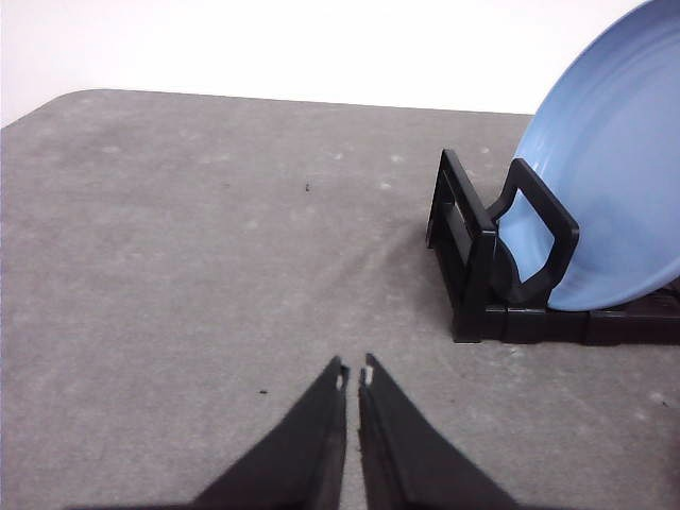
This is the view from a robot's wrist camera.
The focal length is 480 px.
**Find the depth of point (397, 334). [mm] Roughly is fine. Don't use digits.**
three hundred three millimetres

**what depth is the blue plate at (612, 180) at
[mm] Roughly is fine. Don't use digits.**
three hundred twenty-eight millimetres

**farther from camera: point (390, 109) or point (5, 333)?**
point (390, 109)

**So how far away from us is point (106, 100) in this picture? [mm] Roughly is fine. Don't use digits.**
six hundred fifty-five millimetres

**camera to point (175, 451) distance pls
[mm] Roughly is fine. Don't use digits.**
two hundred twenty-eight millimetres

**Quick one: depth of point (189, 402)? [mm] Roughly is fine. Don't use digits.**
two hundred fifty-one millimetres

